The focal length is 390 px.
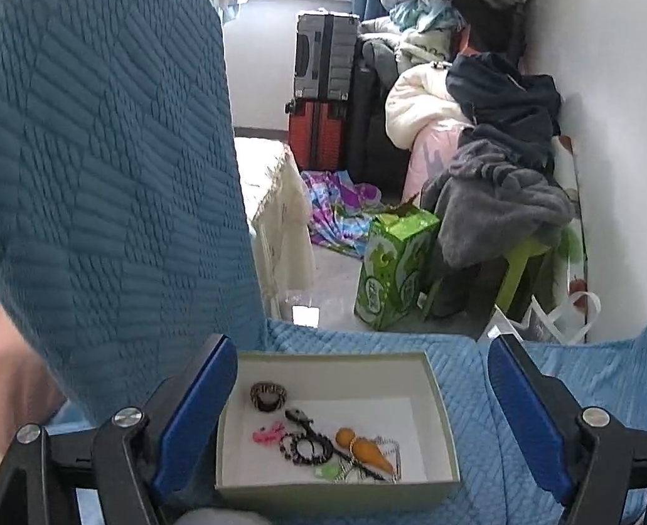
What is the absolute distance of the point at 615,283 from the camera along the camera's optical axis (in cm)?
77.8

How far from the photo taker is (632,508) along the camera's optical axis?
0.332 metres

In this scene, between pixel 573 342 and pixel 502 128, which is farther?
pixel 502 128

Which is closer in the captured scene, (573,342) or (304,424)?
(304,424)

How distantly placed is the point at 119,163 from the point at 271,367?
312 millimetres

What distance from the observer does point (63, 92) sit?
0.571 ft

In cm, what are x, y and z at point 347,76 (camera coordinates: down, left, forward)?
(-79.9, -9.4, 153.1)

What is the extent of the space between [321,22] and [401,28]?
13.78 inches

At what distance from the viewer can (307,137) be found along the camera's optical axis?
1.726 m

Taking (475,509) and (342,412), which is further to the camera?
(342,412)

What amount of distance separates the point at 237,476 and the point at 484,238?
0.731 m

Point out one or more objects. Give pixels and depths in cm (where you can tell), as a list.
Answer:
- orange carrot pendant (366, 448): 43.9 cm
- shallow white box (335, 492): 33.3 cm
- black bead bracelet (305, 448)
- dark ring (267, 394)
- green carton (395, 265): 100.7 cm

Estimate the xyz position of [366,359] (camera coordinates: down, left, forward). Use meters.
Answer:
(0.118, -0.050, 0.460)

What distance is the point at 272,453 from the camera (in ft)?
1.465

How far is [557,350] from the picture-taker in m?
0.586

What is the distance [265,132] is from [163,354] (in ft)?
7.474

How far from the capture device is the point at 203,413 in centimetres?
9.2

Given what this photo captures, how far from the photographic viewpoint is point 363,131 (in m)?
1.584
